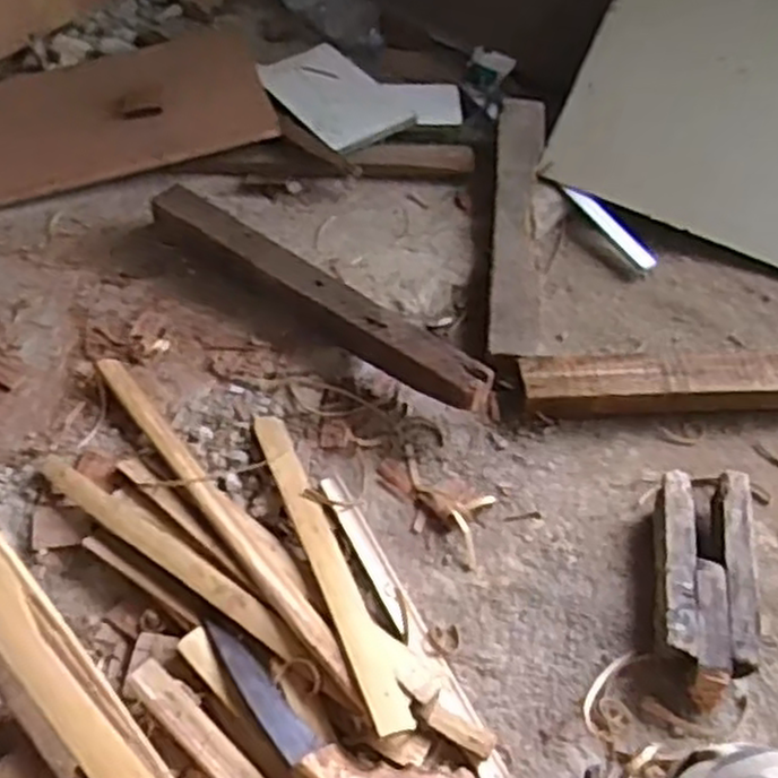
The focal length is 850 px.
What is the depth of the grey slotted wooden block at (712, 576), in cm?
86.6
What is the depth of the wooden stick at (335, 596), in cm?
84.8
